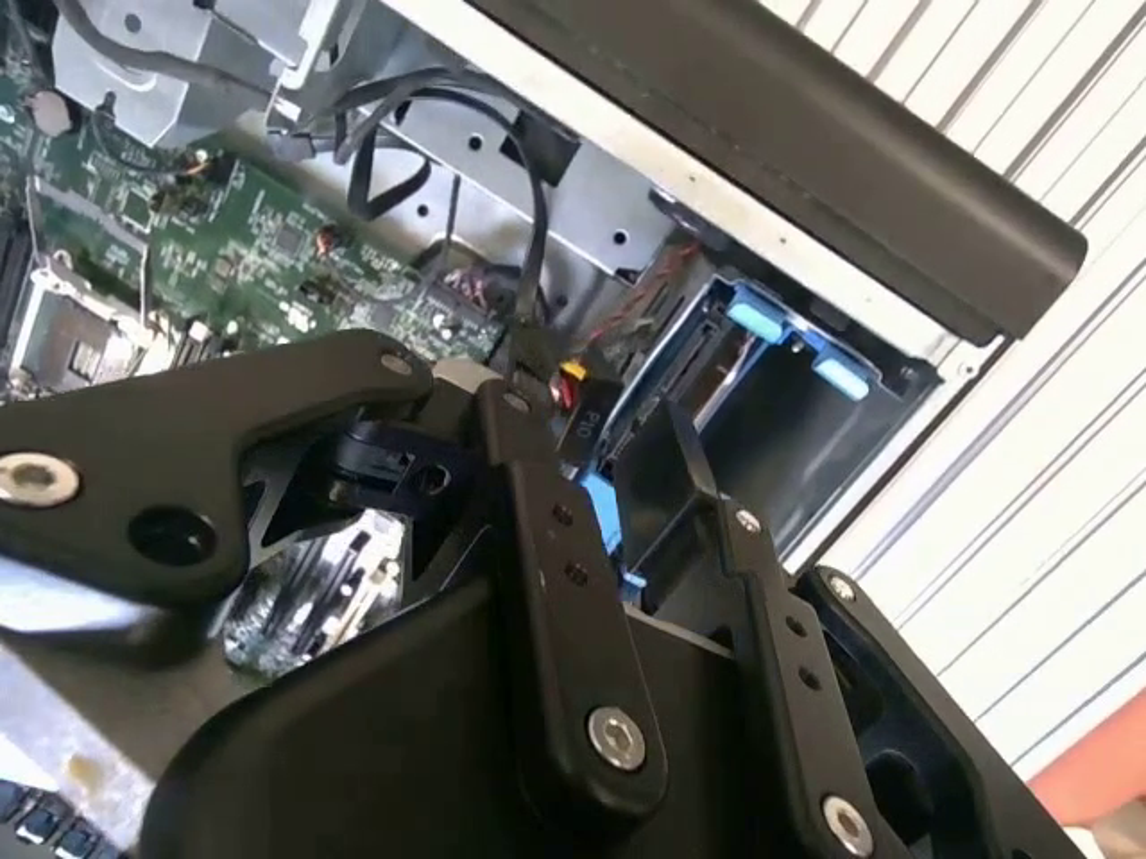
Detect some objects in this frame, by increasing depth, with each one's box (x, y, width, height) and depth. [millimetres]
1. blue drive bracket: [727, 285, 150, 118]; 198 mm
2. green circuit board: [0, 77, 500, 284]; 353 mm

